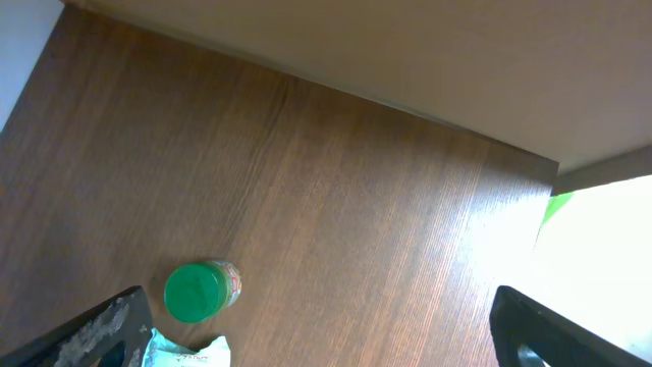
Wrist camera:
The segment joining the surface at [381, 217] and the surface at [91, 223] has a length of 42.4 cm.
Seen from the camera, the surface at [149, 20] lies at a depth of 50.5 cm.
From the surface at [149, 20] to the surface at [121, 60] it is 7.8 cm.
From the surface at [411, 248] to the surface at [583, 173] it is 26.3 cm.
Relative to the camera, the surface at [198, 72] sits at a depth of 50.8 cm.
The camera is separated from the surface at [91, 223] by 48.3 cm.
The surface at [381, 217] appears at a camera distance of 45.4 cm.
